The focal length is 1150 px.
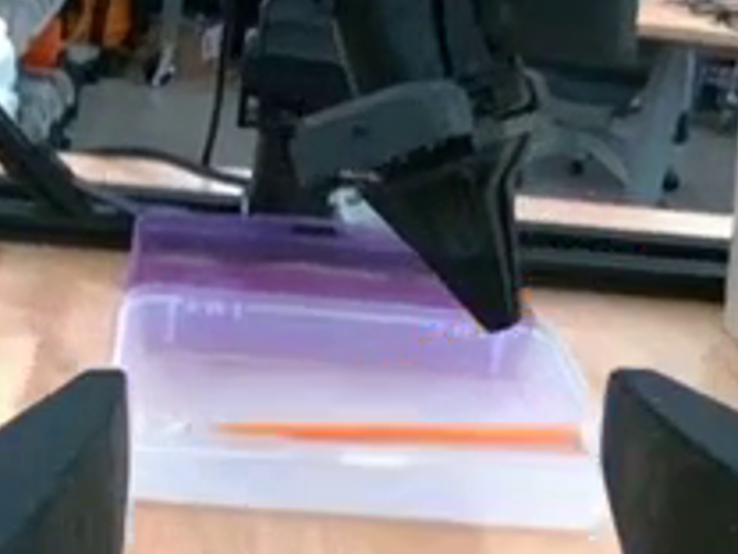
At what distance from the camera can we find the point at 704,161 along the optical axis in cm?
366.8

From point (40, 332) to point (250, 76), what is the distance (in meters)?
0.199

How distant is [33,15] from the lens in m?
2.733

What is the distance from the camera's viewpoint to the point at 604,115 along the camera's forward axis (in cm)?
341.4

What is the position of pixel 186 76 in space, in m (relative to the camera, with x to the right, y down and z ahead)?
(-0.649, -0.704, 3.967)

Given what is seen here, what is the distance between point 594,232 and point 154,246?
0.311 meters

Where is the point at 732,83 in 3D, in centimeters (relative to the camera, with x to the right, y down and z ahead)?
(115.9, -62.9, 381.0)

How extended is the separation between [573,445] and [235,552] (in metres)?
0.151

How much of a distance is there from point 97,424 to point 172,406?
1.393ft

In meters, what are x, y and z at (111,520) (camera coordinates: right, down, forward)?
(-0.022, 0.020, 0.095)

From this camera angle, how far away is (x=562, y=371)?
21.56 inches

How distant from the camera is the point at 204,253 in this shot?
618mm

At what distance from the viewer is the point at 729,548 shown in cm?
8.7

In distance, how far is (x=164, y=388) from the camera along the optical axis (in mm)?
520

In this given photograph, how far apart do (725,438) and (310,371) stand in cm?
47.5

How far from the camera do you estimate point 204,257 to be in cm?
61.3

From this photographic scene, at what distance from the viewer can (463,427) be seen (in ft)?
1.754
